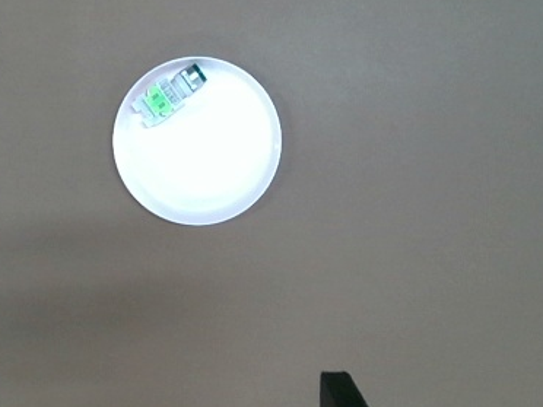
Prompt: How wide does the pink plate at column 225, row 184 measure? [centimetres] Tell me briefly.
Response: About 18.3 centimeters across.

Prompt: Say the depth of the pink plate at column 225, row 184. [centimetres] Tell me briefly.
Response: It's 63.1 centimeters away.

